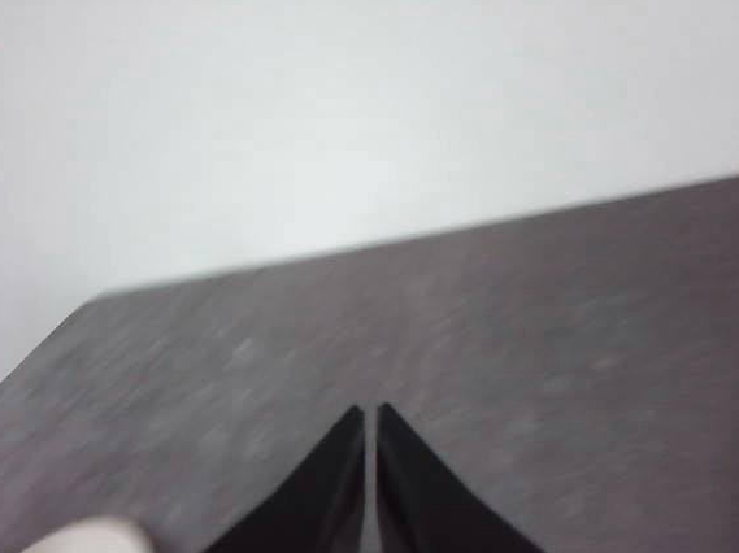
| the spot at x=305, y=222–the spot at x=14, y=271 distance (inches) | 22.8 |
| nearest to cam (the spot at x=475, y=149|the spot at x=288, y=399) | spot at x=288, y=399 |
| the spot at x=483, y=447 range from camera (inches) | 18.0 |
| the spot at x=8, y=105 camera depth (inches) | 33.0 |
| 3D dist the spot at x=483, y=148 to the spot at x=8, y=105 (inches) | 26.4 |
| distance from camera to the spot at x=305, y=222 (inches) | 32.4 |
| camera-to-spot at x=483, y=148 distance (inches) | 27.3 |
